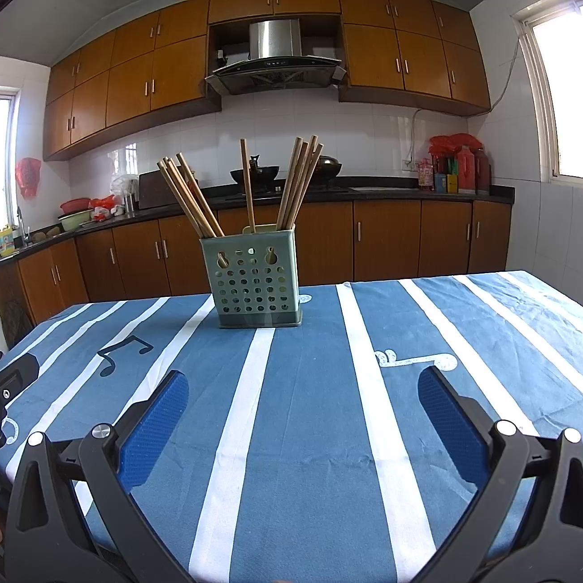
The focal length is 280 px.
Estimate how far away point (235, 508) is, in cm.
15.1
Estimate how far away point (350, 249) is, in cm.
155.4
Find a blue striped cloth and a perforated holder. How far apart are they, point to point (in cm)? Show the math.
Blue striped cloth: at (303, 464), depth: about 19.1 cm
Perforated holder: at (250, 270), depth: about 38.0 cm
Offset across the image: about 18.3 cm
Depth offset = 38.0 - 19.1 = 18.9 cm
Distance = sqrt(offset across the image^2 + depth offset^2) = sqrt(18.3^2 + 18.9^2) = 26.3 cm
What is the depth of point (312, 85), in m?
1.625
